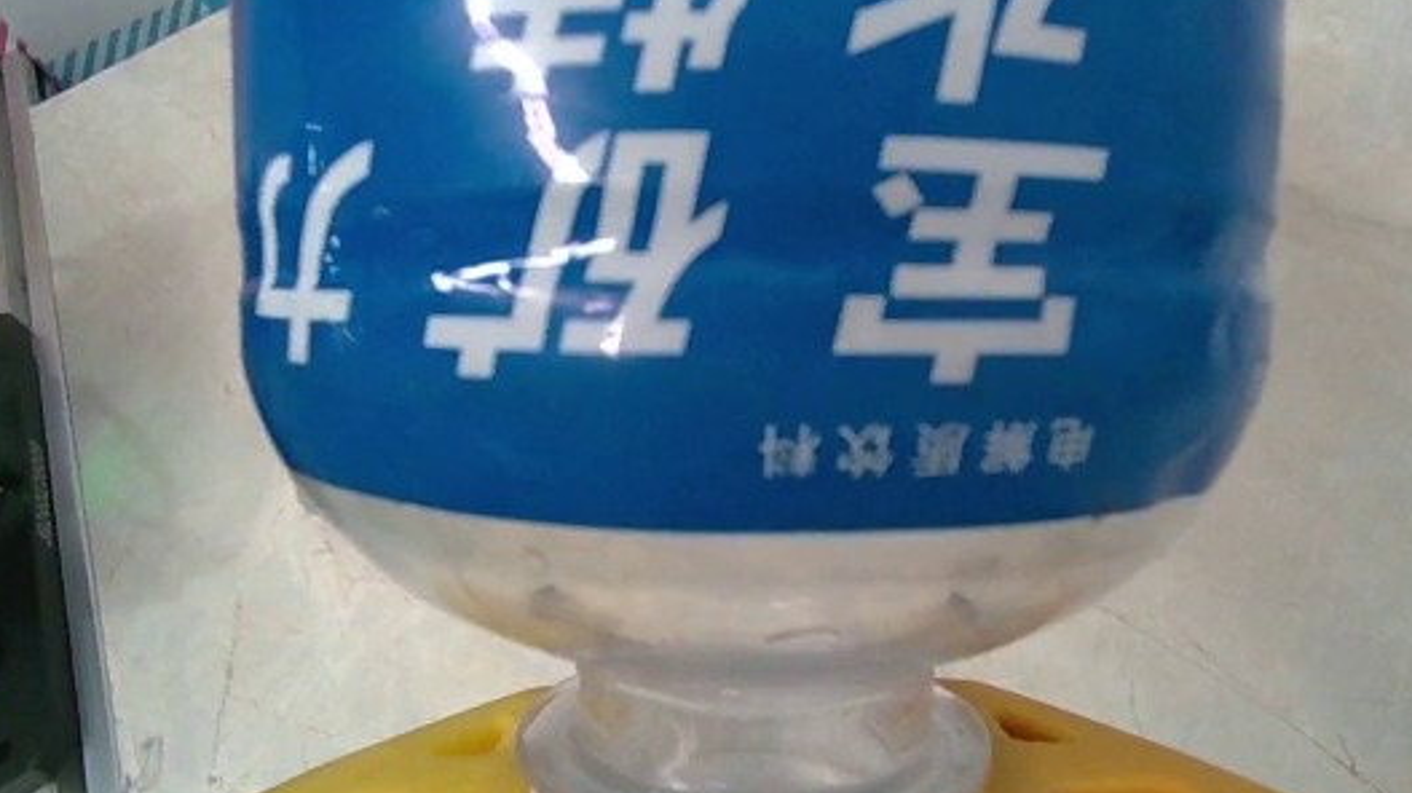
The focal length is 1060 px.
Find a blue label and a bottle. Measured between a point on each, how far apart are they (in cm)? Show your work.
Blue label: pixel (727, 167), depth ≈ 5.2 cm
Bottle: pixel (756, 95), depth ≈ 5.1 cm
Difference across the image ≈ 0.4 cm
Depth difference = 5.2 − 5.1 = 0.1 cm
Distance = √(difference across the image² + depth difference²) = √(0.4² + 0.1²) = 0.4 cm
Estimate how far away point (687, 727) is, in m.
0.063
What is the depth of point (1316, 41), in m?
0.339
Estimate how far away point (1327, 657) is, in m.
0.231
